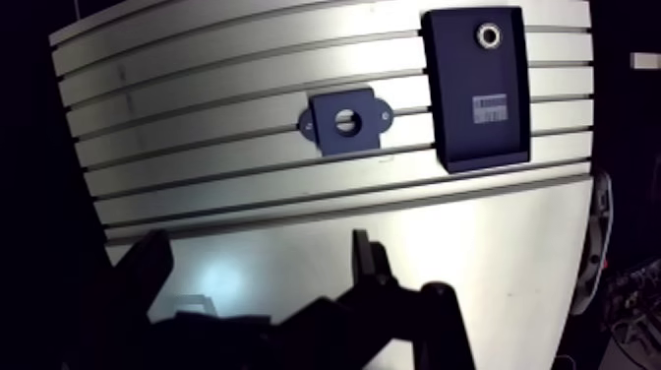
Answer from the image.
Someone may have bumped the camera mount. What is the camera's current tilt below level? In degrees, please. 71°
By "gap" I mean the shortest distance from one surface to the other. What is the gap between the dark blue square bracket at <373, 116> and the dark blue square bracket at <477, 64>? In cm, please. 5.2cm
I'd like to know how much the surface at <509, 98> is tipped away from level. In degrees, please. 1°
